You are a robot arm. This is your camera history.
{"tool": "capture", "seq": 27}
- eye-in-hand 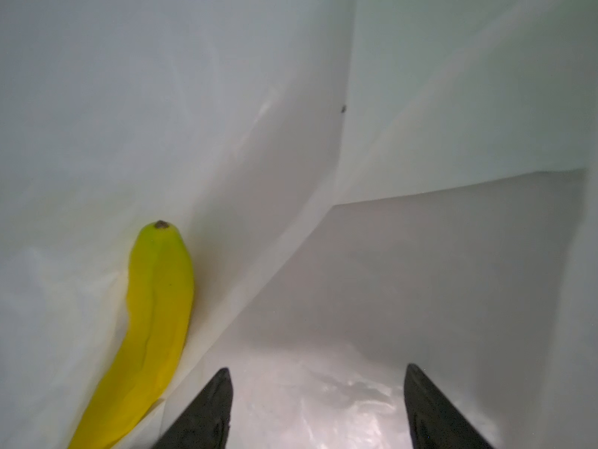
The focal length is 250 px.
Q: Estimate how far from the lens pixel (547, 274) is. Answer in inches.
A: 3.6
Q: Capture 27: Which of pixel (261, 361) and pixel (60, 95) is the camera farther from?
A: pixel (60, 95)
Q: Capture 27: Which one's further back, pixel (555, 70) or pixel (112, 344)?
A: pixel (112, 344)
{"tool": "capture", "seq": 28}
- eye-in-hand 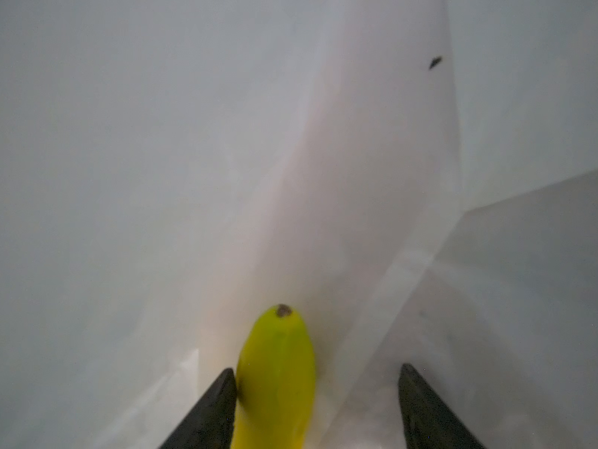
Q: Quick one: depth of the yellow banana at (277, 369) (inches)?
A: 3.4
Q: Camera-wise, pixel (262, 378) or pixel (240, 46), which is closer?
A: pixel (262, 378)
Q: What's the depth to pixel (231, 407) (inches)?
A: 3.4
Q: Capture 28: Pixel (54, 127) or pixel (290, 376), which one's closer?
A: pixel (290, 376)
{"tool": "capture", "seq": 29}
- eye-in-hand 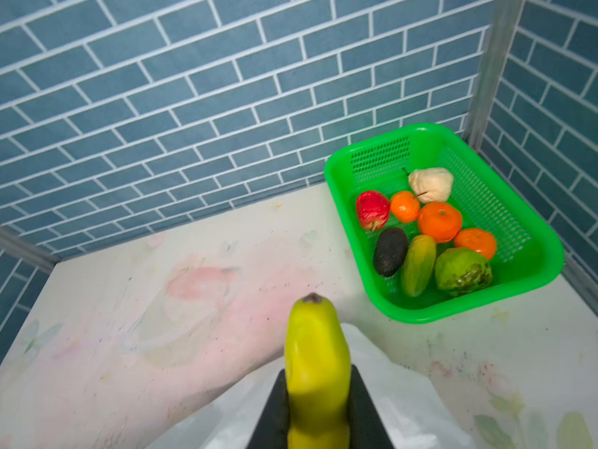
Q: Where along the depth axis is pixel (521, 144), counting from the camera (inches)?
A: 19.1
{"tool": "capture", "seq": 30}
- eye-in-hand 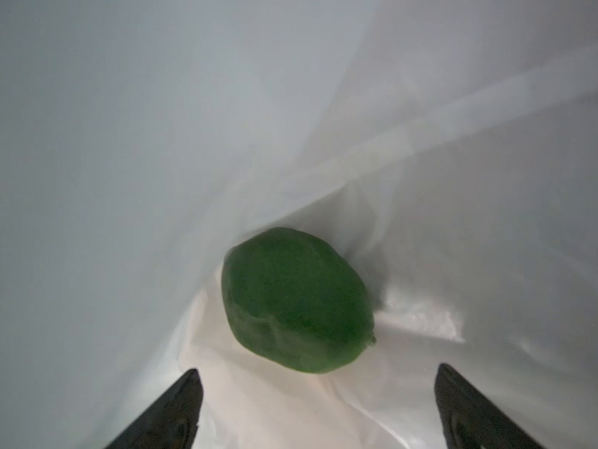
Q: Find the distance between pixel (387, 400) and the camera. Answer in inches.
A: 5.4
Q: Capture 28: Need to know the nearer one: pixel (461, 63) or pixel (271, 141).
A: pixel (461, 63)
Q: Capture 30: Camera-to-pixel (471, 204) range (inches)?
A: 3.9
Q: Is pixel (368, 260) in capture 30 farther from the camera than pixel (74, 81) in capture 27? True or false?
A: False
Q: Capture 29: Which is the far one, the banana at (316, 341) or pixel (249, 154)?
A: pixel (249, 154)
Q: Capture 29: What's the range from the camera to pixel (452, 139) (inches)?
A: 19.1
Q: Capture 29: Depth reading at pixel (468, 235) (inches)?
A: 16.2
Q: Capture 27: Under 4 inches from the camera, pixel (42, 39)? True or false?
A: False
